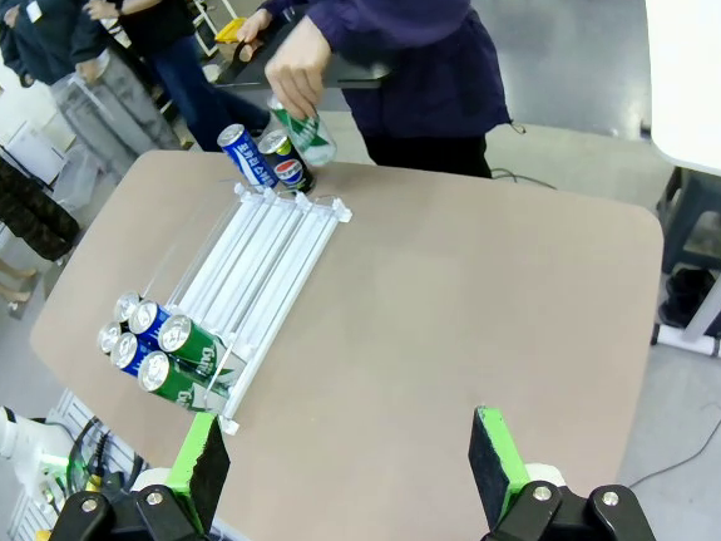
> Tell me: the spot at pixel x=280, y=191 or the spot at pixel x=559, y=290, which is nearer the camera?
The spot at pixel x=559, y=290
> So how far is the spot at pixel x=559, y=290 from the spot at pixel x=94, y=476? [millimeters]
941 mm
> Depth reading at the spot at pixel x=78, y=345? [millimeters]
806 mm
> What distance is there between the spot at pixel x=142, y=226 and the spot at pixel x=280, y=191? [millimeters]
357 mm
